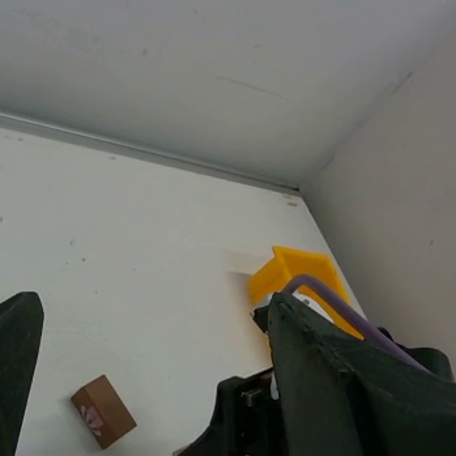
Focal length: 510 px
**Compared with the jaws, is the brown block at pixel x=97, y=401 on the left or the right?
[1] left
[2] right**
1

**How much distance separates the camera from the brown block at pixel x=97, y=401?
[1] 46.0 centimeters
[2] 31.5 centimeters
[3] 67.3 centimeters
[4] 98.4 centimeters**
1

